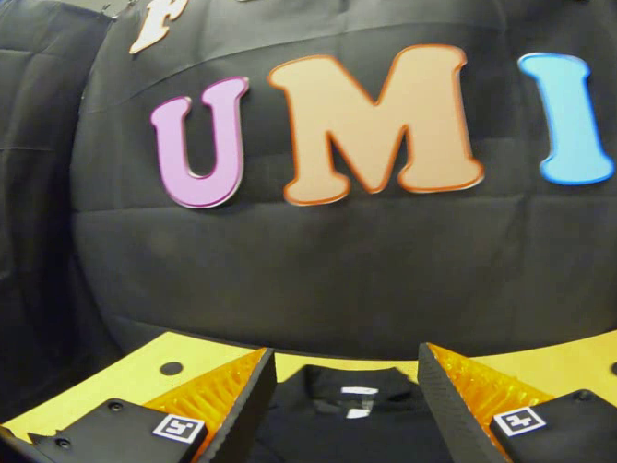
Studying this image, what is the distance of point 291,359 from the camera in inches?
21.50

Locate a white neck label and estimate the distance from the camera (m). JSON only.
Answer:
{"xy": [358, 390], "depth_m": 0.381}

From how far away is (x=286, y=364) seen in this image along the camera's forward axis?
52.0cm

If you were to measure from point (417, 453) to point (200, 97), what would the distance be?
2.553ft

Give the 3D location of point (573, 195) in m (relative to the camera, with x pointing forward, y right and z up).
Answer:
(0.374, 0.451, 0.078)

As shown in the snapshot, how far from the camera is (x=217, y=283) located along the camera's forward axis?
0.618m

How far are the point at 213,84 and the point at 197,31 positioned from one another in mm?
228

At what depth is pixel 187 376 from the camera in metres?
0.446

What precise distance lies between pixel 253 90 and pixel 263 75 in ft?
0.138

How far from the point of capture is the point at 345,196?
0.506 metres

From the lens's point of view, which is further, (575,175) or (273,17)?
(273,17)

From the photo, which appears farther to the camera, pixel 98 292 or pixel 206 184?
pixel 98 292

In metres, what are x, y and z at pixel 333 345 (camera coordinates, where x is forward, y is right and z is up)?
(0.554, 0.046, -0.250)

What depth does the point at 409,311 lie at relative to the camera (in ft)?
1.632

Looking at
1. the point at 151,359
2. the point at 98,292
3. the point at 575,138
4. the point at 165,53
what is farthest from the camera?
the point at 98,292

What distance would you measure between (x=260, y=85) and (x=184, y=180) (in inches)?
10.67

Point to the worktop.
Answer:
(583, 363)

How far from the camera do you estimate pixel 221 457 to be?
6.2cm

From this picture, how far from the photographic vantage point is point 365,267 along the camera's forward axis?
51.2cm
